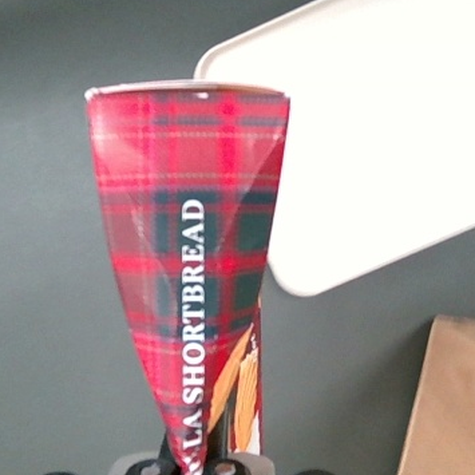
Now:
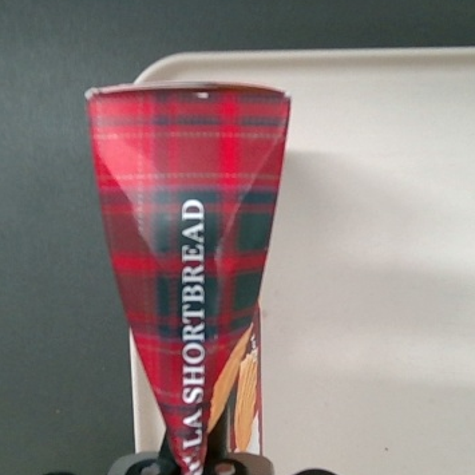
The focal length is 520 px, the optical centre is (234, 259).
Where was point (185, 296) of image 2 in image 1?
moved
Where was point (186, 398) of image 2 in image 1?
moved
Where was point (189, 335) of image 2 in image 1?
moved
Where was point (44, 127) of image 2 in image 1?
hidden
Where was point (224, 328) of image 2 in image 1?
moved
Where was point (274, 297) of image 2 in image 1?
[300, 146]
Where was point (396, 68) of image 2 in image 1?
[313, 12]
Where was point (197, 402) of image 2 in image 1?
moved
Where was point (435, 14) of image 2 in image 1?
out of view
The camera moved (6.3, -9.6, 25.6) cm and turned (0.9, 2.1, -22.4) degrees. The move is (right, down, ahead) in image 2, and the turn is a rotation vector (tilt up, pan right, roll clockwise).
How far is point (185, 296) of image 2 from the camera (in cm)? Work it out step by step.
Match in image 1: it moved, so can't triangulate
Depth by eye: about 10.8 cm
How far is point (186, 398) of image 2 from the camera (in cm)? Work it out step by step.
Match in image 1: it moved, so can't triangulate
Depth by eye: about 11.2 cm
